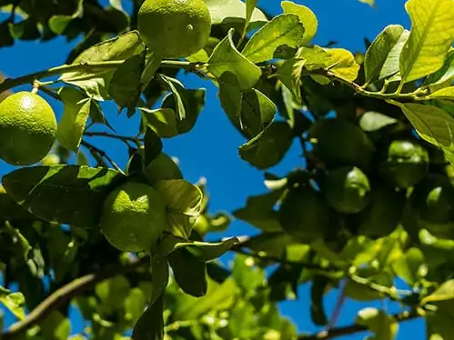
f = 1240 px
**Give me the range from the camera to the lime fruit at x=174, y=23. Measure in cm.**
Roughly 82.8 cm.

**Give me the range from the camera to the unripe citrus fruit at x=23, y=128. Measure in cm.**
Roughly 85.9 cm.

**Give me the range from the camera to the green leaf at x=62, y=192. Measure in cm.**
Roughly 92.1 cm.

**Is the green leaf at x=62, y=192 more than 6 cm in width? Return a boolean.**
False

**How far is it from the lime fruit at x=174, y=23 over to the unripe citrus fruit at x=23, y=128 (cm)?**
Roughly 12.9 cm.

